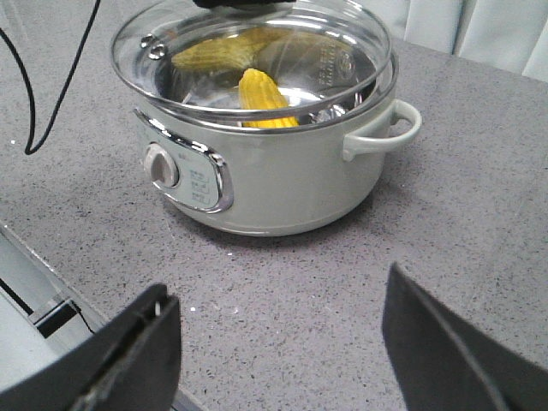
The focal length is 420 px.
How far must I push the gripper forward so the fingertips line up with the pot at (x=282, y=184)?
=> For the fingertips to be even with the pot at (x=282, y=184), the arm must advance 21.9 centimeters.
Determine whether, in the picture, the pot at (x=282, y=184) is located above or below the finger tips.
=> The pot at (x=282, y=184) appears above the finger tips in the picture.
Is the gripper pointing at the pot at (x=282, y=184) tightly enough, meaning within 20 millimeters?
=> no
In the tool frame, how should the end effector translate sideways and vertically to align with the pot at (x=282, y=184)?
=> The sideways and vertical offset from the gripper's axis to the pot at (x=282, y=184) is 0.5 centimeters to the right and 3.8 centimeters down.
